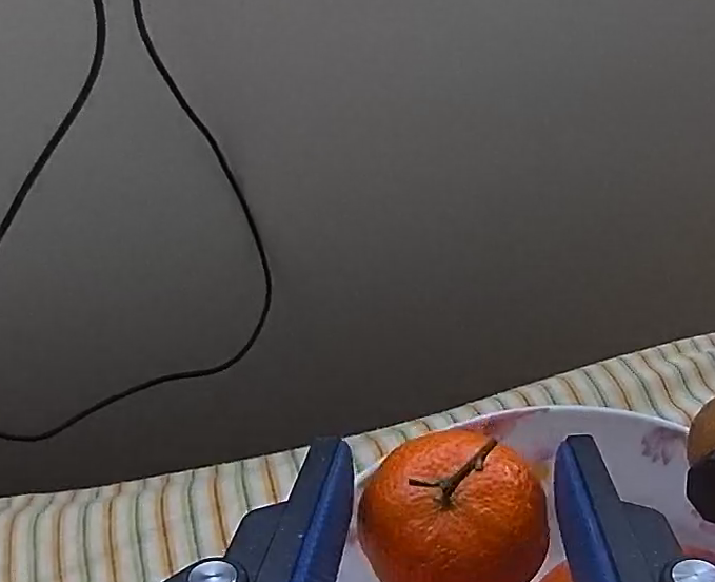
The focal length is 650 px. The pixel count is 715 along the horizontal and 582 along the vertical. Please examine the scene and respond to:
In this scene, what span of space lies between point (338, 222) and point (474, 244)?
0.100 metres

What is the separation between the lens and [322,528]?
0.308 ft

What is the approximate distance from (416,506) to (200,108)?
260mm

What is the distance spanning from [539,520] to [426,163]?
29.3 centimetres

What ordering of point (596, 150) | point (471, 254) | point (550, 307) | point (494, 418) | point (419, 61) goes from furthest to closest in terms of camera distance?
point (550, 307) > point (471, 254) > point (596, 150) > point (419, 61) > point (494, 418)

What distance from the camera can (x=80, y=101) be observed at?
0.790 feet

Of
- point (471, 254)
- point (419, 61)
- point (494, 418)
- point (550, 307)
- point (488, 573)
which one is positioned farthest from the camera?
point (550, 307)

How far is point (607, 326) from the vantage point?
1.793ft

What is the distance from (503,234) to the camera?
1.421 feet

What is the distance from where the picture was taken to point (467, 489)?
0.107 meters

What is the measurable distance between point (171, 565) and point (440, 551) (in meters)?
0.116

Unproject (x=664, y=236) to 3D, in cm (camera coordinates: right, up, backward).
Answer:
(25.0, 4.5, -48.7)

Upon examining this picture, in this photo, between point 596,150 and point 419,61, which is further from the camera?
point 596,150

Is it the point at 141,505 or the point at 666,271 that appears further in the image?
the point at 666,271

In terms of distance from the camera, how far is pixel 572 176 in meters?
0.414

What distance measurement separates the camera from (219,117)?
321mm

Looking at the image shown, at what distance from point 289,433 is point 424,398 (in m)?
0.117

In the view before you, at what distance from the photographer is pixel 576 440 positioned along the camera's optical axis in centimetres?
11.2

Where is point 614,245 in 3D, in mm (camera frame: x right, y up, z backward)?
(199, 36, -476)

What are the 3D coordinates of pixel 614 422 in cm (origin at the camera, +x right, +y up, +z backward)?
(7.8, -4.1, -18.5)

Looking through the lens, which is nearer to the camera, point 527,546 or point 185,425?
point 527,546

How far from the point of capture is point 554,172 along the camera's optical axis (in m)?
0.408

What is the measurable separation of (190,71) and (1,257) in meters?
0.152
